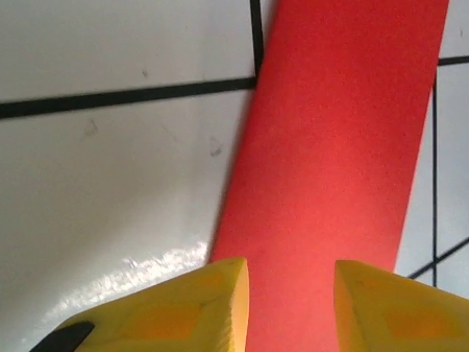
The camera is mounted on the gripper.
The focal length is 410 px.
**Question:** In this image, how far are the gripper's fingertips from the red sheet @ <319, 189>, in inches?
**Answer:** 2.3 inches

